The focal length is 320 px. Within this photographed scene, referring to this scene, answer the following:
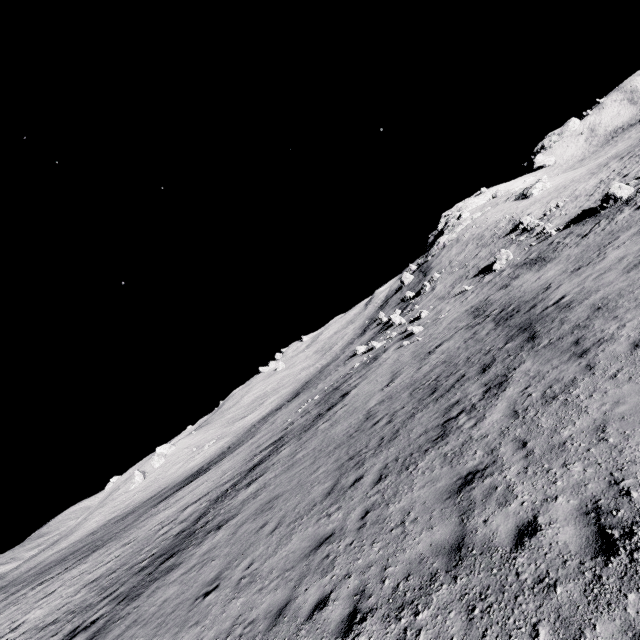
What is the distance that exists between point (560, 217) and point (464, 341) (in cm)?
3017

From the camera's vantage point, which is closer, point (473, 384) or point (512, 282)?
point (473, 384)

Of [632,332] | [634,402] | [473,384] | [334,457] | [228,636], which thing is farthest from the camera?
[334,457]

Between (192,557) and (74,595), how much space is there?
11938 mm

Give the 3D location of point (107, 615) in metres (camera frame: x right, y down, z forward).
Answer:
(-8.40, 11.68, 12.65)

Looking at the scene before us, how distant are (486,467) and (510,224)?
5742 centimetres

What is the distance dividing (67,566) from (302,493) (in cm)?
3005

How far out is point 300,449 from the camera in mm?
17906

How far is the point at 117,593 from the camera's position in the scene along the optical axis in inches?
563

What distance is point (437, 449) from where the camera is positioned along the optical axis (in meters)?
8.85

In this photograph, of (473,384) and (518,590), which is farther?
(473,384)

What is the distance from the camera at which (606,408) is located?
6.33 meters

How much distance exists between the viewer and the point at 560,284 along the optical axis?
15945 millimetres

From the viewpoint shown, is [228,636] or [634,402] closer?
[634,402]

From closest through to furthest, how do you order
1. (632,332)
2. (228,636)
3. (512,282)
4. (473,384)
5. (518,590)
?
(518,590) < (228,636) < (632,332) < (473,384) < (512,282)

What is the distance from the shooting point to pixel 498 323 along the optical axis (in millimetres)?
16469

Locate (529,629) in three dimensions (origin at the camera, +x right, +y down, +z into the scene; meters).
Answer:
(2.49, 3.68, 3.80)

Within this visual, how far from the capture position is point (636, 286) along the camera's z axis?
1052 centimetres

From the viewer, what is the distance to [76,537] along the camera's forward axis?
152ft

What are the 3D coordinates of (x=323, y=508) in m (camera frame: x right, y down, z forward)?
(0.11, 5.78, 9.81)

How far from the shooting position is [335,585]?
6.46m

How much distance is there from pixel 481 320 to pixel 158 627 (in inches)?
777

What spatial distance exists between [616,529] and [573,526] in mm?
509
